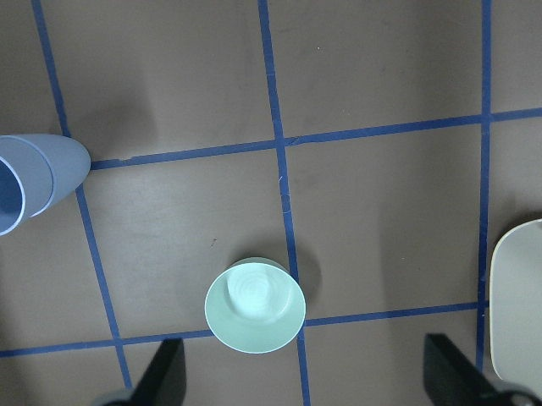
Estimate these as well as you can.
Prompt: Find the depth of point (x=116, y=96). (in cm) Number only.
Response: 44.6

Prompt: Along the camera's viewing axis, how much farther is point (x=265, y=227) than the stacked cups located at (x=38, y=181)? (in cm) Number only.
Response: 13.9

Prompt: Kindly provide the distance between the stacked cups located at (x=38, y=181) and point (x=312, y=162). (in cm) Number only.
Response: 28.0

